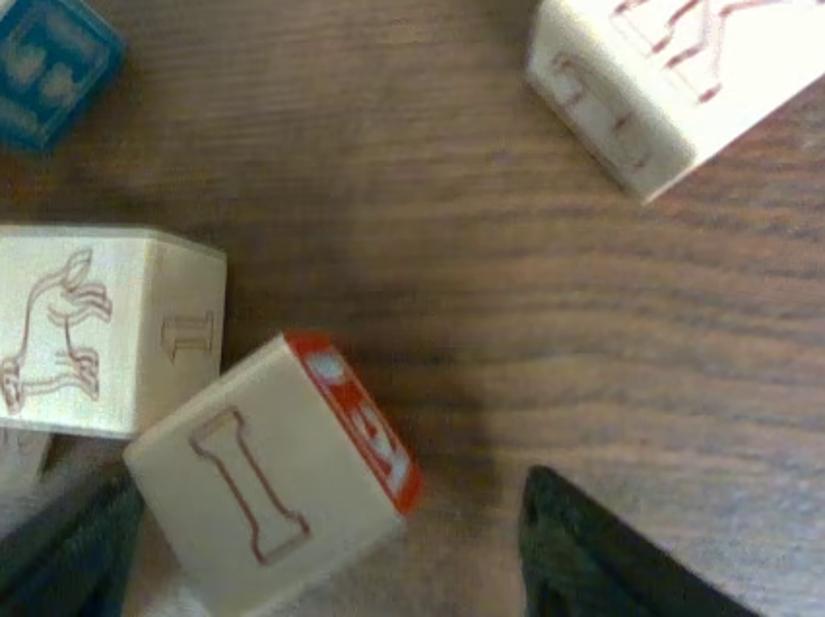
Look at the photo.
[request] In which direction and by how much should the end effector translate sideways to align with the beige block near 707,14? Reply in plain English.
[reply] My estimate is 49 millimetres right.
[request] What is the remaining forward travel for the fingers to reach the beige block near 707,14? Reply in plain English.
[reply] Around 15 millimetres forward.
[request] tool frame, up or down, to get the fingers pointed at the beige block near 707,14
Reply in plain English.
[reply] It's up in the gripper's frame.
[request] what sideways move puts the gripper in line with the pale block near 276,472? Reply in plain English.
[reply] Something like 6 millimetres left.
